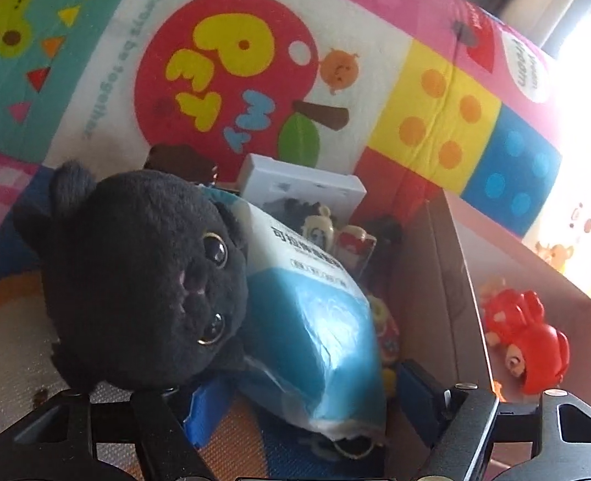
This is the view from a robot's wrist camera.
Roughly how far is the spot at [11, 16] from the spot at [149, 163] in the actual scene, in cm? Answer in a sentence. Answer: Between the spot at [11, 16] and the spot at [149, 163], the distance is 15.8 cm.
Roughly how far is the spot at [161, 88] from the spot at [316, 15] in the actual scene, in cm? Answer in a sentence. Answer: Between the spot at [161, 88] and the spot at [316, 15], the distance is 11.8 cm.
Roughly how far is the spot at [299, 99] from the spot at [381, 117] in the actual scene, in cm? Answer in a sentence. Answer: Between the spot at [299, 99] and the spot at [381, 117], the distance is 6.3 cm.
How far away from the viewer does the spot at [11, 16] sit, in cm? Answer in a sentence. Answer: From the viewpoint of this photo, the spot at [11, 16] is 18.9 cm away.
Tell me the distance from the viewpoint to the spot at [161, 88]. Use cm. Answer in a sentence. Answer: The spot at [161, 88] sits 23.7 cm from the camera.
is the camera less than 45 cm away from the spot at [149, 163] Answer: Yes
